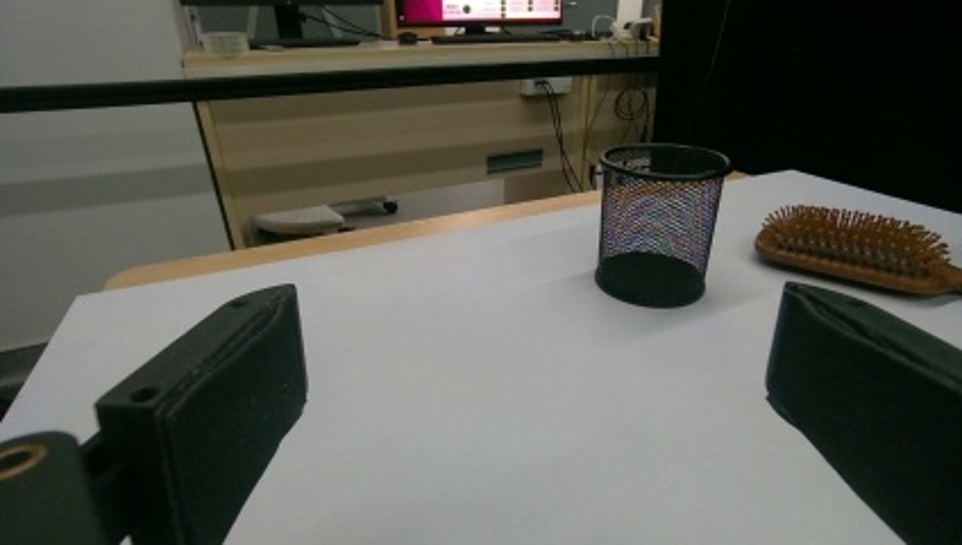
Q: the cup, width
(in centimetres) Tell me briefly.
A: The real width of the cup is roughly 7.6 centimetres.
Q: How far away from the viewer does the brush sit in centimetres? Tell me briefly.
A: The depth at the brush is 38.4 centimetres.
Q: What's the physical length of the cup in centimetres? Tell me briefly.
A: The longest measurement of the cup is around 12.6 centimetres.
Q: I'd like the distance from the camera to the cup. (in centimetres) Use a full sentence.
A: In camera coordinates, the cup has a depth of 32.7 centimetres.
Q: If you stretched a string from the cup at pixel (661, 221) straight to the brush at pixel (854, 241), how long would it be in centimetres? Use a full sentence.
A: The brush lies at a distance from the cup of about 18.3 centimetres.
